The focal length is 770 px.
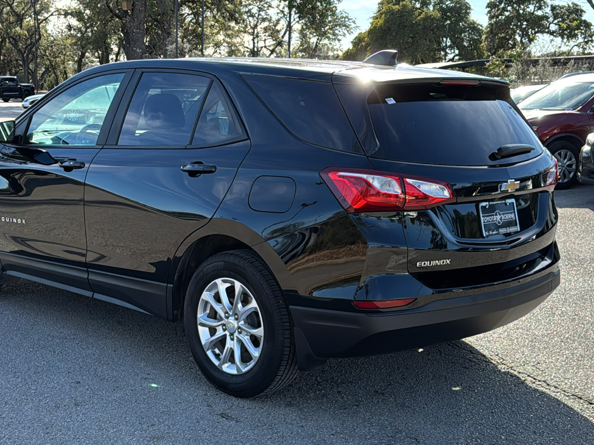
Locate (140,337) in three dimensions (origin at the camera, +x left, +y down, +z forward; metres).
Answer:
(0.99, 0.72, 4.83)

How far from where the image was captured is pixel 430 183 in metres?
3.48

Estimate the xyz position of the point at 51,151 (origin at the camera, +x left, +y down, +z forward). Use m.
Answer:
(1.56, -0.45, 4.86)

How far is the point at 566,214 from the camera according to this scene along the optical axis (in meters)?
9.73

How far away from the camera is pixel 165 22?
55688mm

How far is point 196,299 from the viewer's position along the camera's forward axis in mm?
4024

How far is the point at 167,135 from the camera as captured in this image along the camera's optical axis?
4220 millimetres

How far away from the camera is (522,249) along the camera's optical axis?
12.9 ft

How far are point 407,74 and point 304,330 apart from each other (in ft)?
4.46

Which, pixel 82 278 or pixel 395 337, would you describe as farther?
pixel 82 278

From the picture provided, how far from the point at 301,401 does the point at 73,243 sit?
176 cm

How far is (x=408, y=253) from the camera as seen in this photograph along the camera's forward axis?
3443 millimetres

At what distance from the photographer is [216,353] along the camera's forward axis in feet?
13.1

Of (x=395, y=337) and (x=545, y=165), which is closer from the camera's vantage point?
(x=395, y=337)

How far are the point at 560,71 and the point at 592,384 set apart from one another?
27.5 m

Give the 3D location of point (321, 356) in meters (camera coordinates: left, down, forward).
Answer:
(-0.11, 0.62, 3.61)

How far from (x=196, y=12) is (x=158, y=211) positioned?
50429 millimetres

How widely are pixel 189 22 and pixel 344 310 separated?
57250 millimetres

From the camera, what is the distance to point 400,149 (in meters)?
3.54

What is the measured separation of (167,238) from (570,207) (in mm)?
7540
